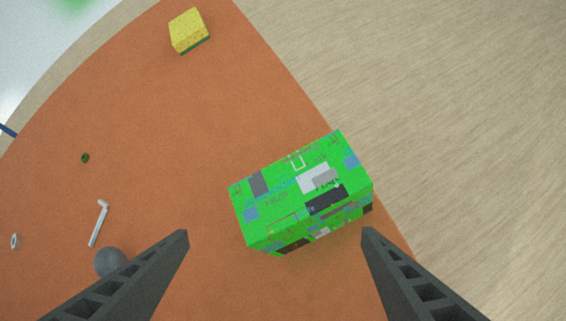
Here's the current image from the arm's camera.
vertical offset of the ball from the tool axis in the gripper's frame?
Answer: 9.7 cm down
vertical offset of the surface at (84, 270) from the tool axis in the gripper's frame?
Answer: 15.1 cm down
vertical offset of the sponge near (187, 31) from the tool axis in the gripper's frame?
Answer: 17.9 cm up
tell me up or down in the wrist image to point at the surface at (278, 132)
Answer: up
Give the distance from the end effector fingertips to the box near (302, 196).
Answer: 6.4 cm
